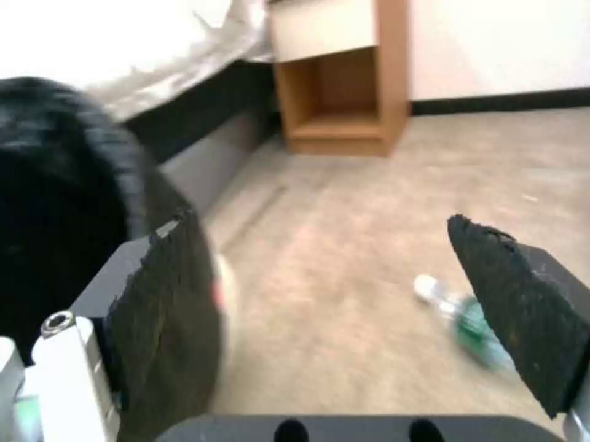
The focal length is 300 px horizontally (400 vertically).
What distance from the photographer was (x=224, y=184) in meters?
1.113

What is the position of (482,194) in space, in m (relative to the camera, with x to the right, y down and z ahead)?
(0.469, -0.054, 0.747)

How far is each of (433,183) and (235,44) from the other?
0.675 metres

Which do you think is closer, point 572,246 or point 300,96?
point 572,246

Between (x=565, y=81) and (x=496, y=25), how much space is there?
25.2 cm

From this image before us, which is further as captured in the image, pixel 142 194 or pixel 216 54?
pixel 216 54

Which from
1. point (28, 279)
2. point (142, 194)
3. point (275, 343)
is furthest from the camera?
point (275, 343)

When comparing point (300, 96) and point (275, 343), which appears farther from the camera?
point (300, 96)

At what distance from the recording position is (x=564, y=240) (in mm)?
581

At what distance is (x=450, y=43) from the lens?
3.464 feet

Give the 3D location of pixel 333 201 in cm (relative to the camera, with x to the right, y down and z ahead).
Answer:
(11.0, -4.6, 88.4)

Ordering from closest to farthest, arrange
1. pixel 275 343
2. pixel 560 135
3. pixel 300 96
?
pixel 275 343 → pixel 560 135 → pixel 300 96

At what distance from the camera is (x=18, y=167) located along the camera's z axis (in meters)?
0.283

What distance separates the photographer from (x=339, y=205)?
0.865 meters

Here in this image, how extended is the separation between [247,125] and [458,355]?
1052 mm

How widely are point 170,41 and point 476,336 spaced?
31.99 inches

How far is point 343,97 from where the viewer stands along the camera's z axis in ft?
4.376

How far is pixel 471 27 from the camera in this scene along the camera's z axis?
100.5 cm

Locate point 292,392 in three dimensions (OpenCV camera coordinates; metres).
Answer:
(-0.006, 0.206, 0.483)

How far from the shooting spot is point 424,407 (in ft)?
1.386

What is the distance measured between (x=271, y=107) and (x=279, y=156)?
1.293 feet

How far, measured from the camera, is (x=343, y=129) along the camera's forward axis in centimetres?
109.4

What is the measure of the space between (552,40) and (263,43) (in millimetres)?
916
